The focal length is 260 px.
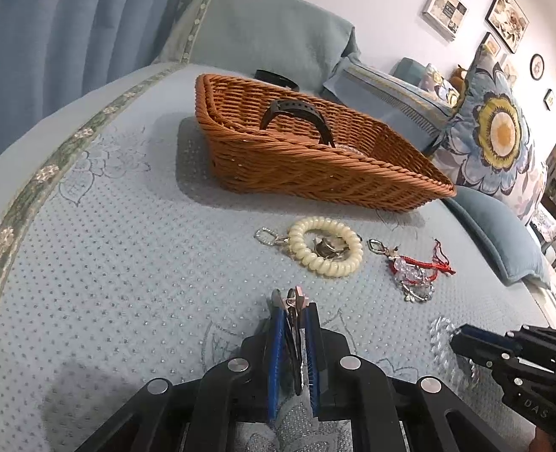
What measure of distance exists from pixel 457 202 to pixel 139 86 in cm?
67.7

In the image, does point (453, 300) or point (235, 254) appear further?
point (453, 300)

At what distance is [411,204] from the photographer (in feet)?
0.897

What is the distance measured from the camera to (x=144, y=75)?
51.6 centimetres

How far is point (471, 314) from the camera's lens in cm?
18.7

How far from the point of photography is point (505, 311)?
235 millimetres

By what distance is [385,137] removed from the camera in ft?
1.179

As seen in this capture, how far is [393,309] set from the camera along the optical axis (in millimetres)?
162

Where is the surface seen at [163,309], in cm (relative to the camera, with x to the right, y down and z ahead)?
(-5.6, 3.9, 11.3)

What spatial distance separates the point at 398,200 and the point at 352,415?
247mm

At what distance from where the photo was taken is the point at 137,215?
0.154m

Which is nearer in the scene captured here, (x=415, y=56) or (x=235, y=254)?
(x=235, y=254)

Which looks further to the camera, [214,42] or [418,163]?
[214,42]

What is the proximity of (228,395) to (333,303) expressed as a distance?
103 mm

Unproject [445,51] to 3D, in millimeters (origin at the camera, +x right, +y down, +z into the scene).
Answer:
(1034, -1168, 1134)

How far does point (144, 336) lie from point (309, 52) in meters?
1.231

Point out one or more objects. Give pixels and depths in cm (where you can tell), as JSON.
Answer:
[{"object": "bedspread", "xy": [126, 266], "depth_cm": 12.4}, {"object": "black watch strap", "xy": [291, 111], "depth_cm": 19.0}, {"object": "large yellow flower", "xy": [495, 126], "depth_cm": 38.7}, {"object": "cream coil bracelet", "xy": [324, 247]}, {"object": "wicker basket", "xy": [296, 168], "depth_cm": 18.8}, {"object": "thin pink-tipped hair clip", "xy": [294, 304], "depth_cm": 12.4}]

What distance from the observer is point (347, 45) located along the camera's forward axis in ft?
3.399
